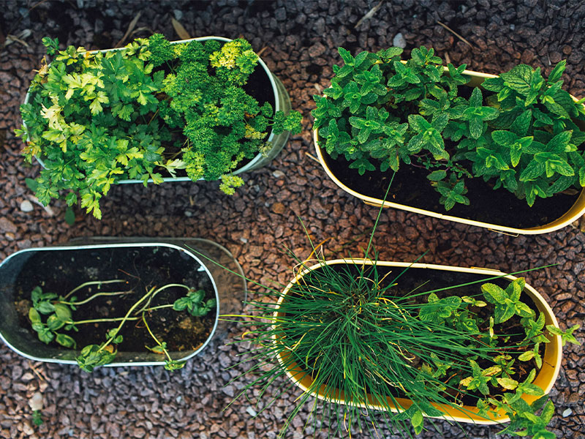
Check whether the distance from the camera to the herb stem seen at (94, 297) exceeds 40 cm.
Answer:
yes
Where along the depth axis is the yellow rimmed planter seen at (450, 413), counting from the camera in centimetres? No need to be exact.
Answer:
about 79 cm
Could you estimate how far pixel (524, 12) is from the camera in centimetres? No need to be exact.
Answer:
about 88 cm
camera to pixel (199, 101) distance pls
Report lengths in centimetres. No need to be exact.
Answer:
about 74 cm
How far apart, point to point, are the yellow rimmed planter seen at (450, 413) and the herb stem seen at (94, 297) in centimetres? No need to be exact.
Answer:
about 53 cm
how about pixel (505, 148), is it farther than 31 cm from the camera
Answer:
yes
